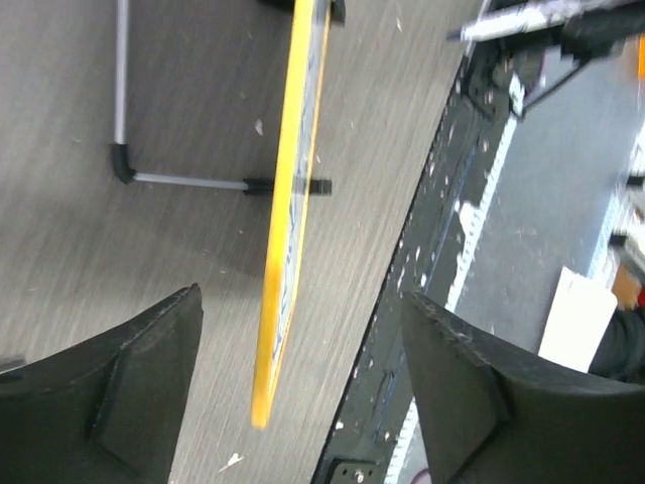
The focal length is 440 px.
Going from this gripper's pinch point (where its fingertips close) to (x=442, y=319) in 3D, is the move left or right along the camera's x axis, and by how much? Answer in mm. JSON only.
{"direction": "right", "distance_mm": 38}

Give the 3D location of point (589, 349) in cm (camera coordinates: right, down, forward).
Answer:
(44.0, 17.8, 72.9)

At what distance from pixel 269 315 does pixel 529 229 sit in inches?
21.93

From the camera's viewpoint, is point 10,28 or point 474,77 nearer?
point 10,28

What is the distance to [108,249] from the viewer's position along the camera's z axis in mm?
285

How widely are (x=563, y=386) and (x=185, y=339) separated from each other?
0.099 meters

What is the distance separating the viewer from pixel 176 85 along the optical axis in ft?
0.980

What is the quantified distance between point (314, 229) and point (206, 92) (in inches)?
5.76

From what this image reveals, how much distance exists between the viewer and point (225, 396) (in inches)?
14.00

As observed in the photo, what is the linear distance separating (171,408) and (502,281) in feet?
1.804

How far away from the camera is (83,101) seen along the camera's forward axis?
0.869 feet

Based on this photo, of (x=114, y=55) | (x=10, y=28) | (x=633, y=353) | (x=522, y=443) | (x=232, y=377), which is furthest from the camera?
(x=633, y=353)

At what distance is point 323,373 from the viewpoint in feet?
1.374

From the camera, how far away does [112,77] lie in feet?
0.894

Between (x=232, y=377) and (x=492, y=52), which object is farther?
(x=492, y=52)

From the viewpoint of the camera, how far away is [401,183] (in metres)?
0.449

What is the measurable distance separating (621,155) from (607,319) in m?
0.284

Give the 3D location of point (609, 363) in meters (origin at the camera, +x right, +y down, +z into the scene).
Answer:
(0.622, 0.264, 0.958)

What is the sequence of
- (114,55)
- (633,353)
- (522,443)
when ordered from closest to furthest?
(522,443), (114,55), (633,353)

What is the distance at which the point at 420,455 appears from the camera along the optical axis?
1.739ft

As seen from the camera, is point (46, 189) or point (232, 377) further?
point (232, 377)

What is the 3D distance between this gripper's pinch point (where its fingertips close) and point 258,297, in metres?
0.220

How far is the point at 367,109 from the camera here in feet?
1.337

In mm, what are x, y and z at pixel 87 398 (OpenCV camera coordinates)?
(-39, 26, 71)

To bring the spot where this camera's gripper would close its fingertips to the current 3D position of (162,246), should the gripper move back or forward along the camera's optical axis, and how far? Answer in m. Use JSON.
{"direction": "forward", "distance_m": 0.159}

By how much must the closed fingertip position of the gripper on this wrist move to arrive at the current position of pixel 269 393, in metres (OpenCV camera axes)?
(-0.012, 0.037, 0.011)

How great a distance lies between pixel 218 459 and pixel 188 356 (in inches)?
10.87
